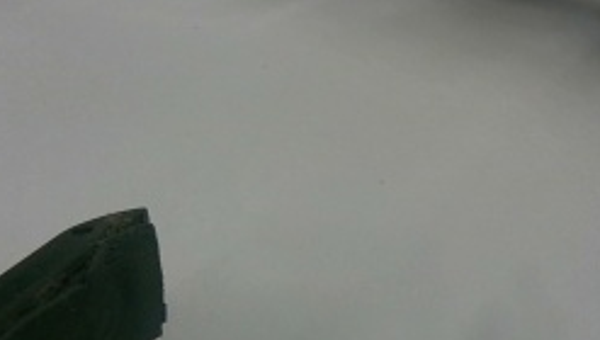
the depth at pixel column 477, row 299? No need to be exact. Tell me briefly.
Around 16 cm.

Please tell me the depth of pixel column 465, row 3 as seen from the camera. No need to be exact. Tell me briefly.
I'd say 32 cm.

What's the distance to pixel column 154, row 166 from the camera position? No need to be exact. Tell me briefly.
20 cm or so.

